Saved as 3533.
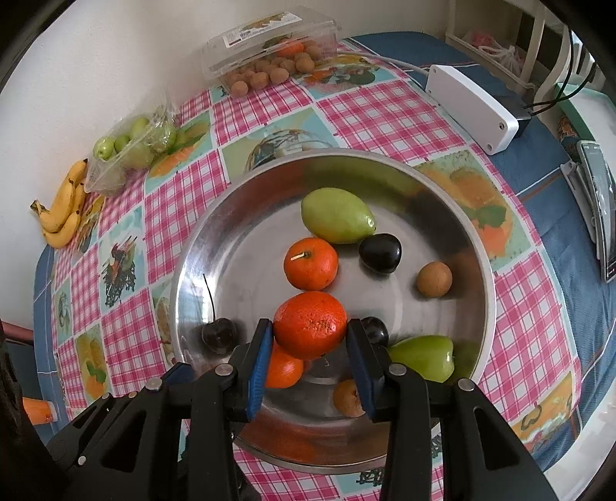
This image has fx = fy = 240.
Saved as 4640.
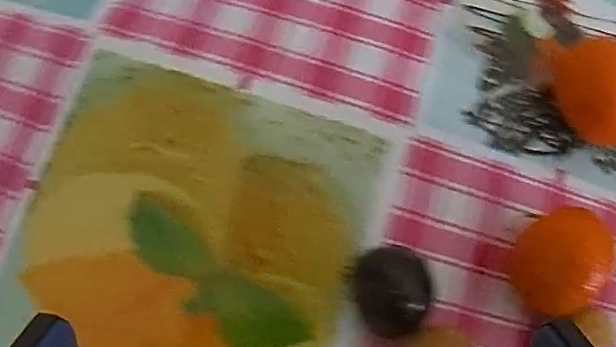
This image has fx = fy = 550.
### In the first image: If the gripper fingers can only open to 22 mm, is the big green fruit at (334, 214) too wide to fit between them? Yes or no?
yes

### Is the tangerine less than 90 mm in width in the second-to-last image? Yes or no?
yes

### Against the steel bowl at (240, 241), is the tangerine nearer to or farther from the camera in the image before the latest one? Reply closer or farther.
closer

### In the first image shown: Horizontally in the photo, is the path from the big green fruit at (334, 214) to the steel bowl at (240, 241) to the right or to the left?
left

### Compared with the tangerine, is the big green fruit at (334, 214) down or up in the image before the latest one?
up

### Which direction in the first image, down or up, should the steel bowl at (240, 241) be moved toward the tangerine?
down

